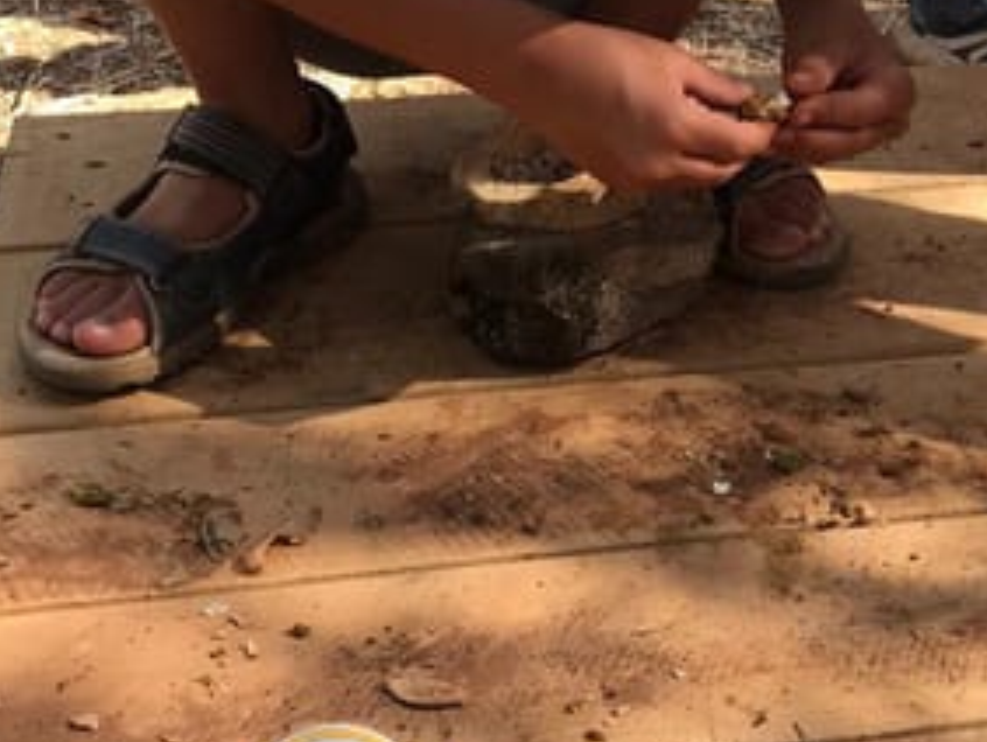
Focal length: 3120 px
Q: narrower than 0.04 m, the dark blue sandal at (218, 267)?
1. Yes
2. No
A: 2.
